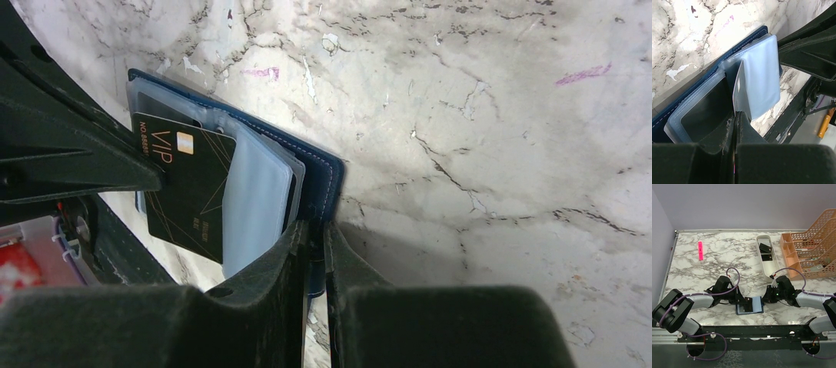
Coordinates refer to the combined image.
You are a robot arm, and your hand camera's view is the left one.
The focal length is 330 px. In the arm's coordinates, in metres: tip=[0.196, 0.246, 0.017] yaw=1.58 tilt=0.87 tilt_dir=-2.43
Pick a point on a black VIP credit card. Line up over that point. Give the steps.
Black VIP credit card: at (188, 184)
Going straight down, the gripper lands at: (325, 224)
Gap right in the picture ~ -0.079 m
Gap up in the picture ~ 0.012 m
Picture right, in the arm's axes = (cos(yaw), sin(yaw)) = (cos(1.58), sin(1.58)) = (-0.009, 1.000)
Picture up, in the arm's axes = (-sin(yaw), cos(yaw)) = (-1.000, -0.009)
Move = gap right * picture right + gap up * picture up = -0.079 * (-0.009, 1.000) + 0.012 * (-1.000, -0.009) = (-0.011, -0.079) m
Target = tip + move = (0.196, 0.246) + (-0.011, -0.079) = (0.185, 0.167) m
Distance to move = sqrt((-0.011)**2 + (-0.079)**2) = 0.080 m
Lined up before the move (within 0.02 m)? 0.080 >= 0.02, so no
